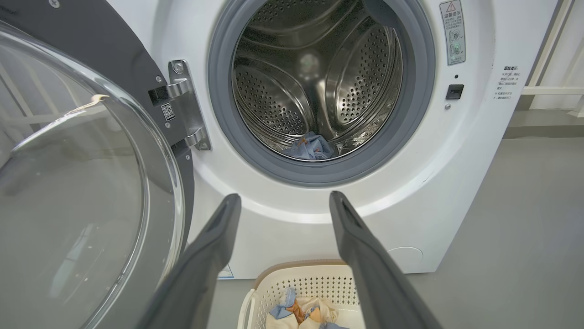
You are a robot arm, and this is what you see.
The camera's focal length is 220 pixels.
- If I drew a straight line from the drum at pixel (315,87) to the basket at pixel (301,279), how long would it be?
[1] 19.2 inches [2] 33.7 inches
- 1
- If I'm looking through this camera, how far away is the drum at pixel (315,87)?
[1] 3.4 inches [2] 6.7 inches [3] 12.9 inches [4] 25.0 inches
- 4
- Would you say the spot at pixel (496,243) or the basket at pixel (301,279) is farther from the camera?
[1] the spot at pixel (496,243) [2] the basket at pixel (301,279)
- 1
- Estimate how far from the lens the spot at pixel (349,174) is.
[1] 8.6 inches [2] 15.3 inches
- 2
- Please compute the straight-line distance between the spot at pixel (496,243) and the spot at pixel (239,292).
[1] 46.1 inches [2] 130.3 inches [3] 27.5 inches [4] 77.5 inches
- 3
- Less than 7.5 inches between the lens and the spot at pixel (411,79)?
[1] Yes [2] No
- 2
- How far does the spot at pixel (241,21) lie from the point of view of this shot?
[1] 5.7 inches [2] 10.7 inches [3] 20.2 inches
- 2
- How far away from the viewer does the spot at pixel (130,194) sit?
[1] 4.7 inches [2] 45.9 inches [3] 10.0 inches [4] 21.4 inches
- 3
